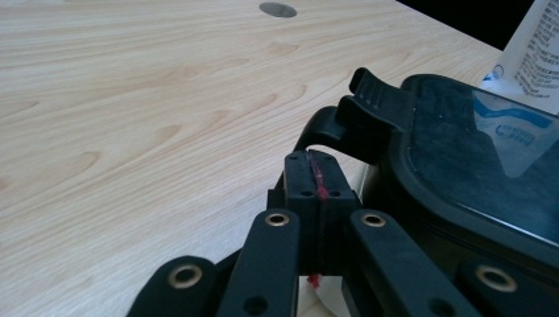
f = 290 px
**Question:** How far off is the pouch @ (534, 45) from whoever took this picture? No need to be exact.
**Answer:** The depth is 0.19m.

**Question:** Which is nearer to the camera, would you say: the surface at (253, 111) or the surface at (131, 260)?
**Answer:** The surface at (131, 260), it seems.

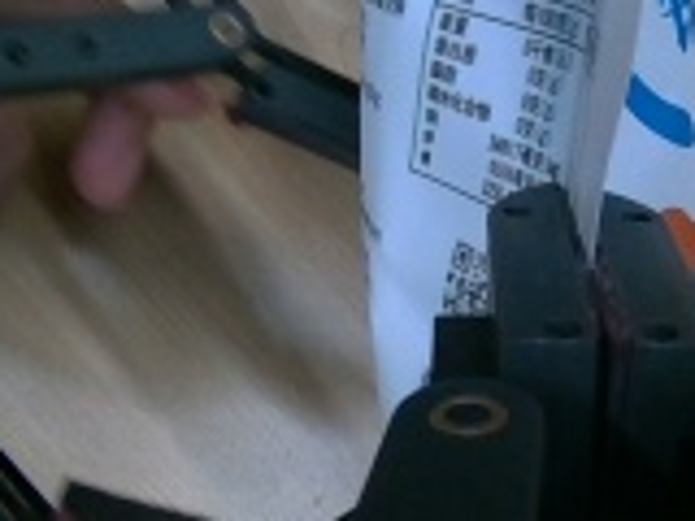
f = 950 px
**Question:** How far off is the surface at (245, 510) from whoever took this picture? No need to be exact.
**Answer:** The depth is 0.25m.

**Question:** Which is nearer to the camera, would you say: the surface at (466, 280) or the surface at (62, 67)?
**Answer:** The surface at (466, 280), it seems.

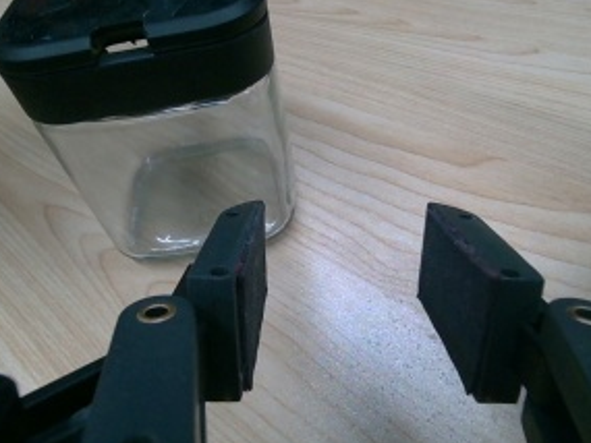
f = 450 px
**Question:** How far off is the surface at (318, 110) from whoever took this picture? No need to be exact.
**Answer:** The depth is 0.23m.

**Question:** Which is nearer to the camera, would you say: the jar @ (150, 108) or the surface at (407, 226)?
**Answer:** The jar @ (150, 108), it seems.

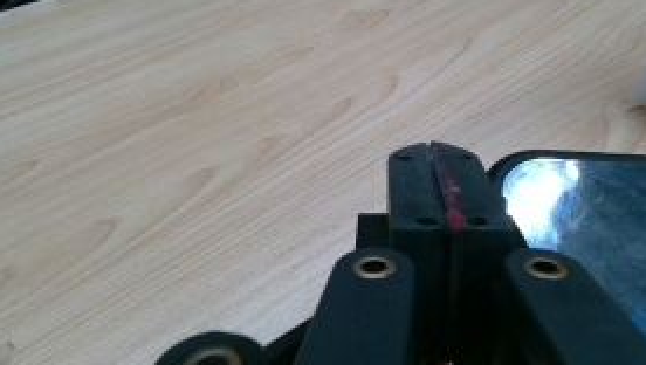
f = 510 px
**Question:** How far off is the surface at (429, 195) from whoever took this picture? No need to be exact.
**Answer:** The depth is 0.09m.

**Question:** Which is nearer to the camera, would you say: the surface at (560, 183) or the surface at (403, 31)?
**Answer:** The surface at (560, 183), it seems.

